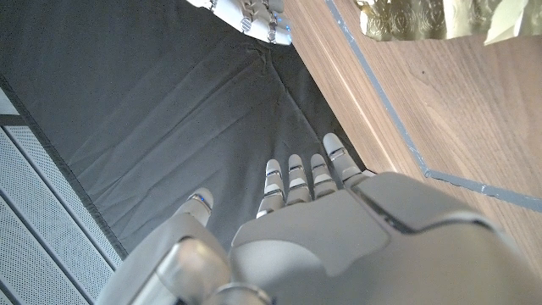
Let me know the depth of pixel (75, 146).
It's about 62.2 centimetres away.
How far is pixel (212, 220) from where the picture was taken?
Maybe 61.5 centimetres.
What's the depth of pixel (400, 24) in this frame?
Somewhere near 20.0 centimetres.
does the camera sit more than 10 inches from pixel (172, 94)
Yes
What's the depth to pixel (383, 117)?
It's roughly 33.7 centimetres from the lens.
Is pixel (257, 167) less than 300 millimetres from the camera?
No
